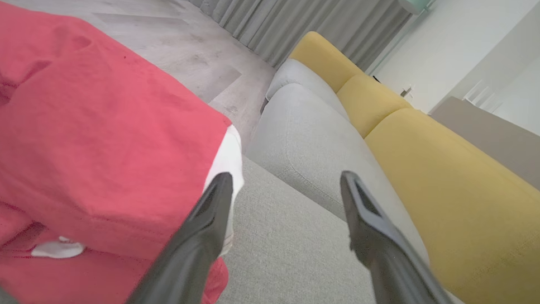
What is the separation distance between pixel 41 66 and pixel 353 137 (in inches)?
47.96

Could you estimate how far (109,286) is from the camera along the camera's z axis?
152 mm

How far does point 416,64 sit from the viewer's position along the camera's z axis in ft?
7.827

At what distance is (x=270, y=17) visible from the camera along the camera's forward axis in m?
3.366

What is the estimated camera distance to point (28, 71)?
0.164 meters

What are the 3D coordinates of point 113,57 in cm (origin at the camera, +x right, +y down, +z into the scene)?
(-13.1, -7.9, 23.6)

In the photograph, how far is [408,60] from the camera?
2575 millimetres

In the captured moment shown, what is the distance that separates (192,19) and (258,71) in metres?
0.802

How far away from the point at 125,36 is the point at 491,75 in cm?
219.1

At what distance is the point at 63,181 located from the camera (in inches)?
5.65

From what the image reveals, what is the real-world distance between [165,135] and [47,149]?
0.243 ft

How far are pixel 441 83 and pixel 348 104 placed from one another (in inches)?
26.59

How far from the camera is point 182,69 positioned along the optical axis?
1.589 metres

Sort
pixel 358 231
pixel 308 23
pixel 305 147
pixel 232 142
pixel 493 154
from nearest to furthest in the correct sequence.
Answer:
pixel 358 231 → pixel 232 142 → pixel 305 147 → pixel 493 154 → pixel 308 23

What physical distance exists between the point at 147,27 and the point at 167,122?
1846mm

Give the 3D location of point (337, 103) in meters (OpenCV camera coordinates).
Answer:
(0.500, -0.358, 2.018)

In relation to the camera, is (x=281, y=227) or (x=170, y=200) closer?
(x=170, y=200)

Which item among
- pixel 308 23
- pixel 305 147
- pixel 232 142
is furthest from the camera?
pixel 308 23

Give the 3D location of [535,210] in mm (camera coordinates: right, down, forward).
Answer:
(700, 154, 658)

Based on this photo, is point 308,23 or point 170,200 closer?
point 170,200

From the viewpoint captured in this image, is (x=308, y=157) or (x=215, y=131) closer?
(x=215, y=131)

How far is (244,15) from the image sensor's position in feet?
11.072

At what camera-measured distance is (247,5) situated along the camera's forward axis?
333.0 cm
